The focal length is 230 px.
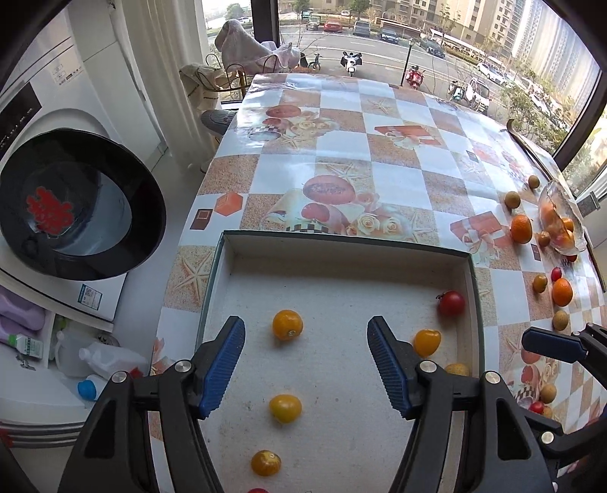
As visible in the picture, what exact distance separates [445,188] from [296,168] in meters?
0.182

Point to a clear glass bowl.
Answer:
(550, 197)

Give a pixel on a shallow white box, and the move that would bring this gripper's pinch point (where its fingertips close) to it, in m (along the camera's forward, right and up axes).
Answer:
[341,243], offset (0.044, 0.027, 0.047)

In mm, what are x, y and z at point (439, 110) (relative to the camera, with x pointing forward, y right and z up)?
(316, 246, 274)

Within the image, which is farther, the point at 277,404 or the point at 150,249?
the point at 150,249

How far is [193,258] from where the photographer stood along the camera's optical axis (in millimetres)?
200

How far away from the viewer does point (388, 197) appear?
22.9cm

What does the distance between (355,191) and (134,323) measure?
2.865 feet

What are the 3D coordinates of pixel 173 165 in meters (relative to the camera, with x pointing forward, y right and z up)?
(1.030, -0.704, 0.501)

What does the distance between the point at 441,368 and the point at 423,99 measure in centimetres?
46.0

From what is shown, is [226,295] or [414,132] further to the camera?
[414,132]

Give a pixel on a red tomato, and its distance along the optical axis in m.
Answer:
(450, 303), 0.163 m

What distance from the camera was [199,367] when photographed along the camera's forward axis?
0.242ft

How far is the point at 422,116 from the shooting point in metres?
0.307

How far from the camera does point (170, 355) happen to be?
0.535 feet

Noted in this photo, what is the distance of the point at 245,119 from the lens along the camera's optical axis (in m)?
0.293

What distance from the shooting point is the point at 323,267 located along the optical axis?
0.633ft

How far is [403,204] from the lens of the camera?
0.741 feet

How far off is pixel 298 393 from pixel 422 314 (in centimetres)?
11.8
